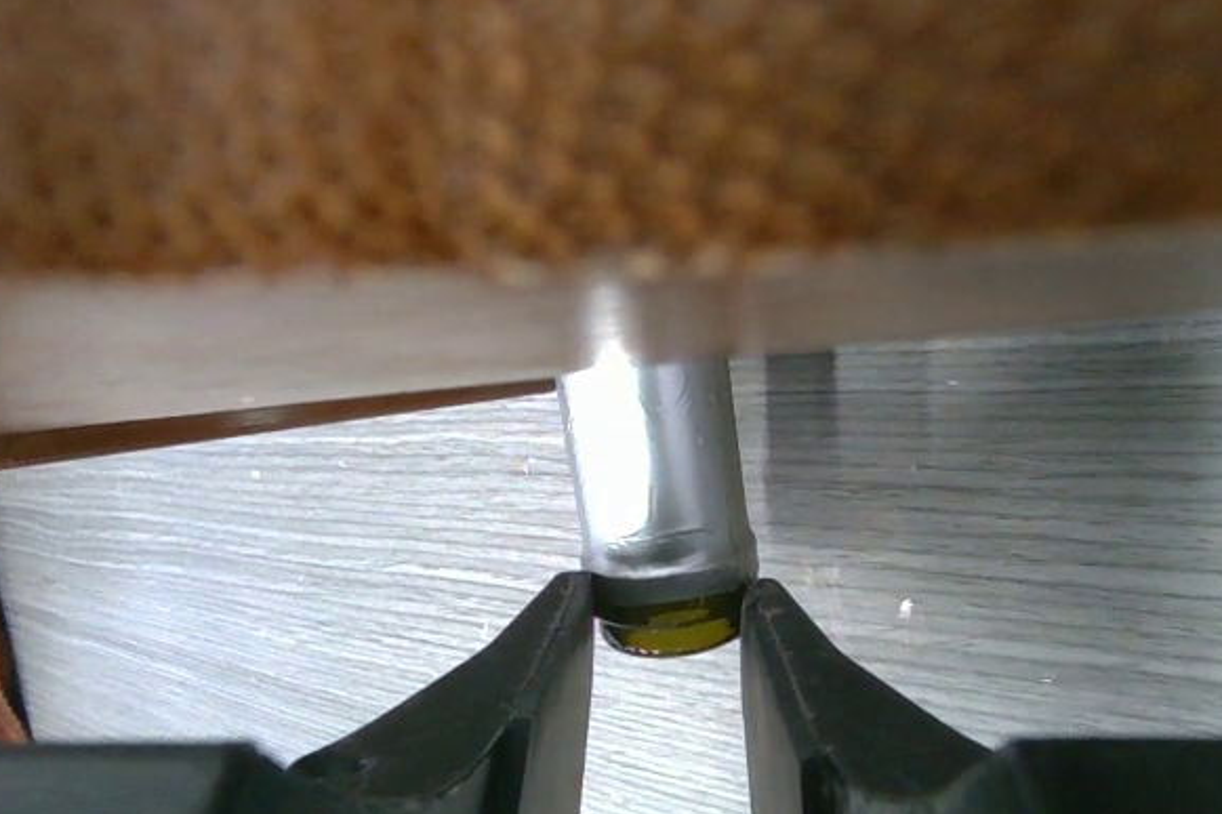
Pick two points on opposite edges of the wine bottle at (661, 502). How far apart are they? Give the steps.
True span ≈ 2.4 cm
Endpoints: (580, 513), (743, 491)
Span in the image = sqrt((743 - 580)^2 + (513 - 491)^2) = 164 px
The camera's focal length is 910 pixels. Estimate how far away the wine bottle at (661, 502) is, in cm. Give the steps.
Depth = focal length * true span / span in the image = 910 * 2.4 / 164 = 13.3 cm
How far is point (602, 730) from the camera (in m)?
0.215
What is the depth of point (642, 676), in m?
0.204
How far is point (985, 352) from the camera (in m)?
0.149
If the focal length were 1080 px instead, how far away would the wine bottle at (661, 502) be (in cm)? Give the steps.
Depth = focal length * true span / span in the image = 1080 * 2.4 / 164 = 15.8 cm
